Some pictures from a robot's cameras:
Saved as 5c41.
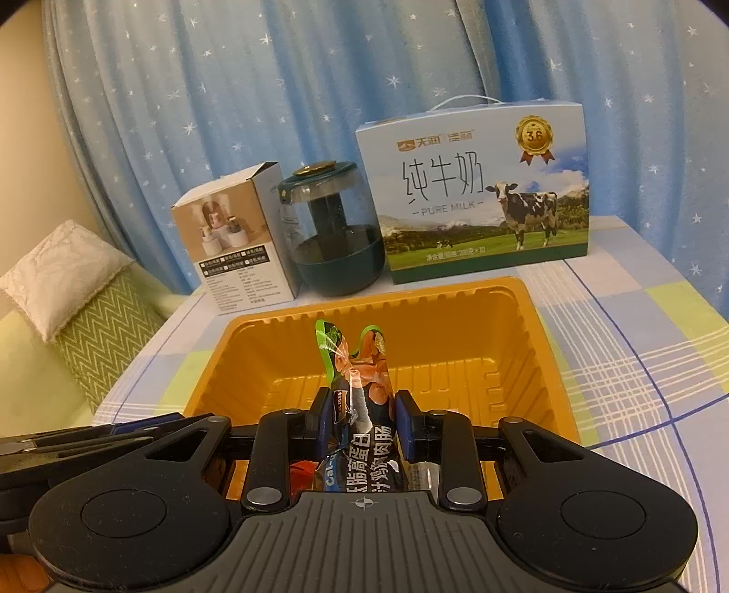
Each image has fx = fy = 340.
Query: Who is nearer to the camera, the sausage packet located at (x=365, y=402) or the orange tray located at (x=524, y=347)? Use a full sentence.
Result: Of the sausage packet located at (x=365, y=402) and the orange tray located at (x=524, y=347), the one in front from the camera's view is the sausage packet.
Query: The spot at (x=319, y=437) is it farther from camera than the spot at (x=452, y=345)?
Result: No.
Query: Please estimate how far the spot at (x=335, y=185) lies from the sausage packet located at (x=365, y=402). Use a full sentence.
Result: The real-world distance between the spot at (x=335, y=185) and the sausage packet located at (x=365, y=402) is approximately 31.4 cm.
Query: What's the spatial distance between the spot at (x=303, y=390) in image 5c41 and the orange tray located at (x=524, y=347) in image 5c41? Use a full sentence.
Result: The spot at (x=303, y=390) in image 5c41 and the orange tray located at (x=524, y=347) in image 5c41 sit about 20.2 cm from each other.
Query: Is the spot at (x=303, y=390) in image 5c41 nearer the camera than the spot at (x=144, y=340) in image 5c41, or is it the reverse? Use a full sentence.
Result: Of the spot at (x=144, y=340) in image 5c41 and the spot at (x=303, y=390) in image 5c41, the one nearer the lens is the spot at (x=303, y=390) in image 5c41.
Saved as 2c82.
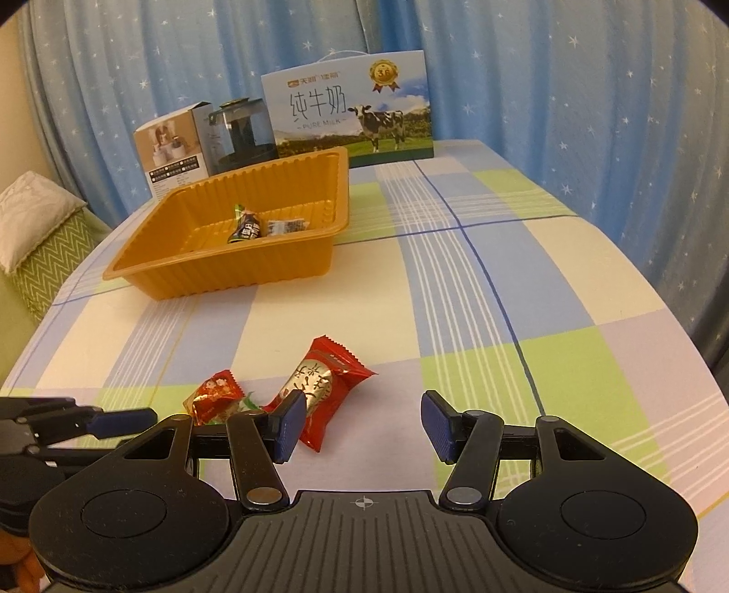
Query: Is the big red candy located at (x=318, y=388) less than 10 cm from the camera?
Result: No.
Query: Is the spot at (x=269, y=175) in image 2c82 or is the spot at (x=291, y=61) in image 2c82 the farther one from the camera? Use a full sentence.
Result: Of the spot at (x=269, y=175) in image 2c82 and the spot at (x=291, y=61) in image 2c82, the one sitting further away is the spot at (x=291, y=61) in image 2c82.
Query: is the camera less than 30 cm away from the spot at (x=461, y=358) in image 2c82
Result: Yes.
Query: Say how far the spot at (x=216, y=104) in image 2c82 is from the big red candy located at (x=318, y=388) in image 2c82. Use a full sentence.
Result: Between the spot at (x=216, y=104) in image 2c82 and the big red candy located at (x=318, y=388) in image 2c82, the distance is 93.1 cm.
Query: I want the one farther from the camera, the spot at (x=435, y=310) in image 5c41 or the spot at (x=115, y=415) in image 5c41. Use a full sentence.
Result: In terms of distance to the camera, between the spot at (x=435, y=310) in image 5c41 and the spot at (x=115, y=415) in image 5c41 the larger belongs to the spot at (x=115, y=415) in image 5c41.
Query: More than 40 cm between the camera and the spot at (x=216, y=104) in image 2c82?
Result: Yes.
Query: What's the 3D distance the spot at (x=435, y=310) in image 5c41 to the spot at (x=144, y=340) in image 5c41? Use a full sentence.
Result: The distance from the spot at (x=435, y=310) in image 5c41 to the spot at (x=144, y=340) in image 5c41 is 106.7 cm.
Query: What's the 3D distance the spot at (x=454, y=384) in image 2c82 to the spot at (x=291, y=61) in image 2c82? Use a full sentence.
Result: The real-world distance between the spot at (x=454, y=384) in image 2c82 and the spot at (x=291, y=61) in image 2c82 is approximately 87.8 cm.
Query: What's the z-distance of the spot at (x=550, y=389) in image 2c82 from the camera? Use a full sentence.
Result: Seen from the camera, the spot at (x=550, y=389) in image 2c82 lies at a depth of 20.0 cm.
